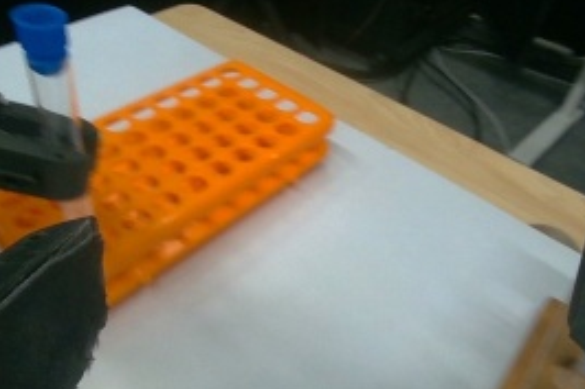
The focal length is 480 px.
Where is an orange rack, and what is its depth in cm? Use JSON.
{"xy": [207, 146], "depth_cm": 34.2}
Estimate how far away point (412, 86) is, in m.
1.715
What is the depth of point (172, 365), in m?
0.277
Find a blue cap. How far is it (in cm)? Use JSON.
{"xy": [40, 20], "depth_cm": 15.9}
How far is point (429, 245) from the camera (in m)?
0.351
